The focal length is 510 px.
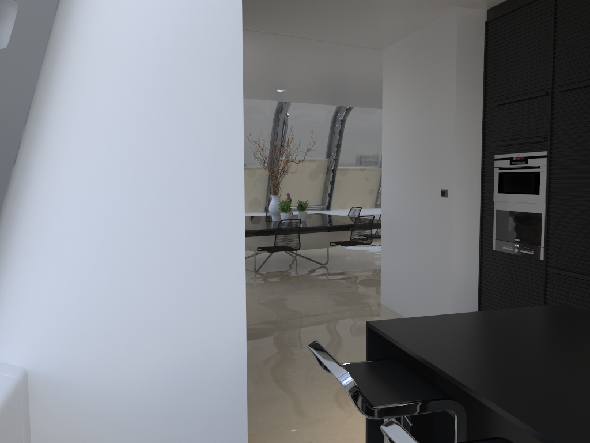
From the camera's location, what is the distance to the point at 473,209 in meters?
4.53

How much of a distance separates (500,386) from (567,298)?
2.53m

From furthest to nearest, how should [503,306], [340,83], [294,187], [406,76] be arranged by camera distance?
1. [294,187]
2. [340,83]
3. [406,76]
4. [503,306]

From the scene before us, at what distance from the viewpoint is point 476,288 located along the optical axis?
4.60 meters

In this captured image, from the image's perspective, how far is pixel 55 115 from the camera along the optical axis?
7.24ft

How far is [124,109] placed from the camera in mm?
2274

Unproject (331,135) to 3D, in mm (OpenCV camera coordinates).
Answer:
(820, -1947, 11630)

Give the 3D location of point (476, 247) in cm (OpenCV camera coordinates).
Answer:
(162, 23, 457)

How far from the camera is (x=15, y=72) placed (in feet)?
6.81

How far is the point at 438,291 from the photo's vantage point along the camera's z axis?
475 cm

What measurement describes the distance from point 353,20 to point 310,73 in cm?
236

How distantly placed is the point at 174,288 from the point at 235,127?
0.81 metres

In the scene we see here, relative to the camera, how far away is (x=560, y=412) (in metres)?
1.31

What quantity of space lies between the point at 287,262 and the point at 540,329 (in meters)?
7.11

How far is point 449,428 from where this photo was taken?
2.16 meters

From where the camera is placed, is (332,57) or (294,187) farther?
(294,187)

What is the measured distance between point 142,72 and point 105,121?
0.27 meters

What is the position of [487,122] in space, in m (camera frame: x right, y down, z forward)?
(1.67, -0.85, 4.42)

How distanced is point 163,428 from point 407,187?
3.63 m

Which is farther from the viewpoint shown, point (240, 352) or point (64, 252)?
point (240, 352)

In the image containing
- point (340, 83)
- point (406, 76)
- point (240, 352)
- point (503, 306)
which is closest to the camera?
point (240, 352)

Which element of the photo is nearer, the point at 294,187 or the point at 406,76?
the point at 406,76

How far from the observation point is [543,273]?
3830 mm
